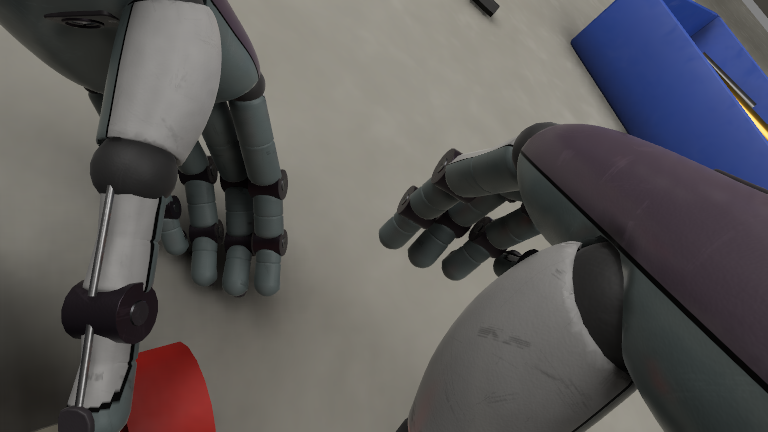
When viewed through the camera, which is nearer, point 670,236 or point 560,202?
point 670,236

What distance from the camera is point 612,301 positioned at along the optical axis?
76mm

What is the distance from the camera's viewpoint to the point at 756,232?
64mm

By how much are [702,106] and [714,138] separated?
45 mm

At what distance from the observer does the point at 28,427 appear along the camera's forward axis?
19.4 cm

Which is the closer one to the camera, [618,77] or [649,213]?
[649,213]

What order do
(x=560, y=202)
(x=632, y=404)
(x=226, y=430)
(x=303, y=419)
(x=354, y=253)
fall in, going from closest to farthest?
(x=560, y=202), (x=226, y=430), (x=303, y=419), (x=354, y=253), (x=632, y=404)

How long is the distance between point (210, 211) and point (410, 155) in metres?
0.20

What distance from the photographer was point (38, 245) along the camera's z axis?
0.23 meters

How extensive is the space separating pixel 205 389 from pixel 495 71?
510mm

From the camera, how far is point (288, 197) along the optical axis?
320 mm

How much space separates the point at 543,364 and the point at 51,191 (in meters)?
0.25

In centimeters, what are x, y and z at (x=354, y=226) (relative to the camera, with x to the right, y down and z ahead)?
(-2.1, 0.7, 33.9)

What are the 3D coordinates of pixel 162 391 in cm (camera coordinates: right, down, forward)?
(-7.1, 5.6, 15.6)

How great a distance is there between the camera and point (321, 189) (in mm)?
339

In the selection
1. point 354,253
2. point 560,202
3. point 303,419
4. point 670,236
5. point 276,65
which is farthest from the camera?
point 276,65

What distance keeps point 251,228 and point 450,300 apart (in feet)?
0.53

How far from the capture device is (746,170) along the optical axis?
607 millimetres

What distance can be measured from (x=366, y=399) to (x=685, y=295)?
24.2 centimetres

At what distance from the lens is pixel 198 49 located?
0.14m

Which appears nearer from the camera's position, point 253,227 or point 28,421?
point 28,421

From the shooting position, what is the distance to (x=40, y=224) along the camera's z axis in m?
0.23

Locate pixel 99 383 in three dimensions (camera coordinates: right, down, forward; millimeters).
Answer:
(-74, 44, 126)
